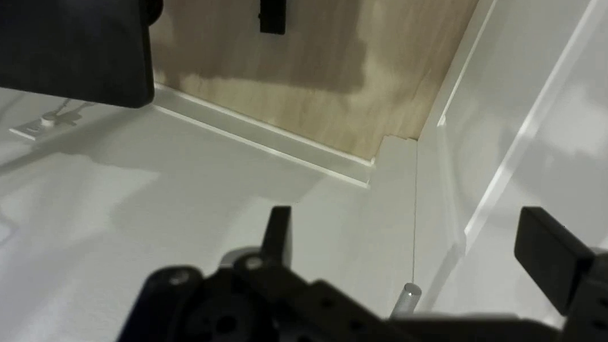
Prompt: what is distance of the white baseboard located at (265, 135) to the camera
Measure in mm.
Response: 1463 mm

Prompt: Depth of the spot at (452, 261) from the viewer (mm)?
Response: 545 mm

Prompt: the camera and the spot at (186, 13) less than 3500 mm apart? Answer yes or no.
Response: yes

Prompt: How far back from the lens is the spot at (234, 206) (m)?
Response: 1.028 m

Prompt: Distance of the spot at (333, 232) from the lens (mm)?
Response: 1030 mm

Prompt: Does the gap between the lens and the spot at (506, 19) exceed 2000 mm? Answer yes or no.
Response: no

